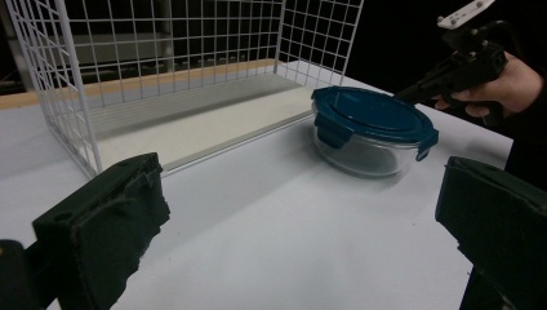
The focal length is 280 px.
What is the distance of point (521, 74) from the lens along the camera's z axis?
34.2cm

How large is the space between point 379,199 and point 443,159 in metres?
0.170

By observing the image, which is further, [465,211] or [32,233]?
[32,233]

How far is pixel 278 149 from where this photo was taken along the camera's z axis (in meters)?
0.369

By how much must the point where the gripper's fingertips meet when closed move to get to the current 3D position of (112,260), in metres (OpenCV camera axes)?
(-0.048, 0.018, -0.047)

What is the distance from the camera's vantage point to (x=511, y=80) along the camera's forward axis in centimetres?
34.4

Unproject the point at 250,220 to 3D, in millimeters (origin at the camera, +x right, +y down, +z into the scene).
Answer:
(-21, 60, 258)

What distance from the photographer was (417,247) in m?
0.259

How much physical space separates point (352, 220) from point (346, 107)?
0.143 m

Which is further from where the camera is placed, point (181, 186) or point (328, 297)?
point (181, 186)

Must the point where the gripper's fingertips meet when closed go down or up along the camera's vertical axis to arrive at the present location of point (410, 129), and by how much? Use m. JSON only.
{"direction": "up", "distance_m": 0.038}

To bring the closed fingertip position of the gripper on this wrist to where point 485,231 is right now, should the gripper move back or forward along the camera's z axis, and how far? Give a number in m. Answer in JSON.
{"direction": "back", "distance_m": 0.041}

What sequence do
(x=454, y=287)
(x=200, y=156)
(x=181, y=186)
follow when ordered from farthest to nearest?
(x=200, y=156) → (x=181, y=186) → (x=454, y=287)

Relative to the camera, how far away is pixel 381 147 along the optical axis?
0.316 m

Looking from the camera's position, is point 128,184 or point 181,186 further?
point 181,186

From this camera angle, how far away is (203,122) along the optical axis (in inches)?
14.66

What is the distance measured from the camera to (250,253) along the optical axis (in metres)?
0.228

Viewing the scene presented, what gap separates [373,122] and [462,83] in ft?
0.451

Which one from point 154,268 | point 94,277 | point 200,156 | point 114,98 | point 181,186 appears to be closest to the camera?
point 94,277

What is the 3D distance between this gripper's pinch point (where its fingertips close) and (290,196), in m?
0.184

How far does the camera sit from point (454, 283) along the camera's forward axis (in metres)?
0.231

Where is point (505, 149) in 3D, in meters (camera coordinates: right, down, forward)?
(0.392, -0.010, 0.471)

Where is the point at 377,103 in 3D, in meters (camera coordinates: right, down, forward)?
(0.138, -0.068, 0.373)

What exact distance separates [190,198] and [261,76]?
1.150 feet

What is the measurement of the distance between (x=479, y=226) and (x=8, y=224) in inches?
11.89

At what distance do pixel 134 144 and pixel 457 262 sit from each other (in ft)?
1.122

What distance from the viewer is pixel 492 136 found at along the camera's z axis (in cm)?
51.1
